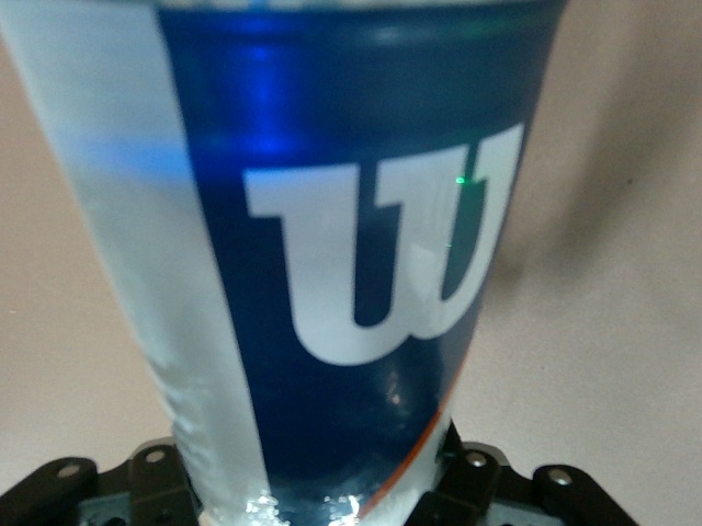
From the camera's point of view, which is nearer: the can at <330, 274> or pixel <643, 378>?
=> The can at <330, 274>.
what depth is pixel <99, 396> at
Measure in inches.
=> 8.6 in.
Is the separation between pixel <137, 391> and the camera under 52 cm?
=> Yes.
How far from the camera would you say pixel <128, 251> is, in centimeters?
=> 5.3 cm.
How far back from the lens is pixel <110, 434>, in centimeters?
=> 24.3 cm.
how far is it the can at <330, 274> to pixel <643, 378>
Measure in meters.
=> 0.163 m.
